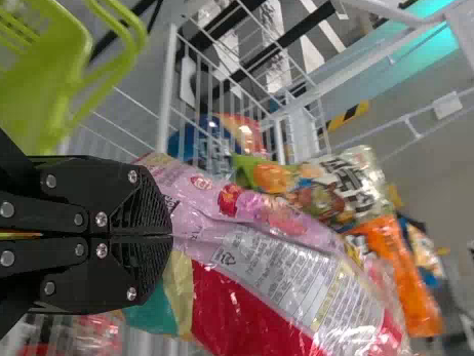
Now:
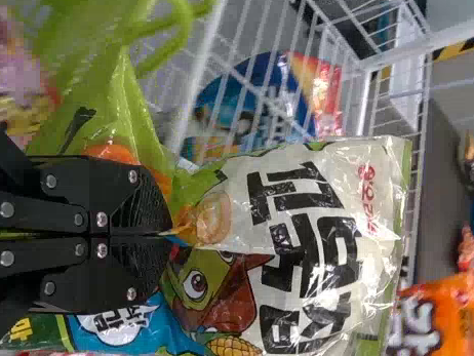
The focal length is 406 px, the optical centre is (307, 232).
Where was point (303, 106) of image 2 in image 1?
[237, 147]
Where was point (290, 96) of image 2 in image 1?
[226, 141]
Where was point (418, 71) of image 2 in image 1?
[314, 142]
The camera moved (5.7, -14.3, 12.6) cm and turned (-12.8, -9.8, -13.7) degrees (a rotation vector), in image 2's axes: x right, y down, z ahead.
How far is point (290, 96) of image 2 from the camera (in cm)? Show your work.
Match in image 1: (226, 141)
Lens distortion: small
With the camera's turn undone = (226, 141) rotated by (12.8, 9.8, 13.7) degrees = (329, 32)
Disparity in y = 32 − 96 = -64 px
Pixels from centre = 32 − 232 = -200 px
Depth = (focal length × move down − pixels from centre × move ahead) / disparity = (406 × (-14.3) − (-200) × 12.6) / (-64) = (-5805.8 − (-2520)) / (-64) = -3285.8 / (-64) = 51.3 cm
